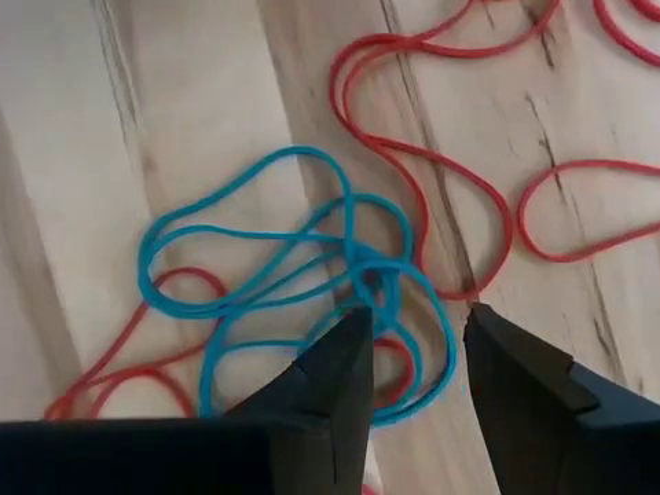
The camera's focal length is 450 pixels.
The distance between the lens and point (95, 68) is 14.7 cm.
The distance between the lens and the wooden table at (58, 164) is 15.2 cm.
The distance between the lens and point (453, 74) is 12.8 cm.
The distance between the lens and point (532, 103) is 12.5 cm.
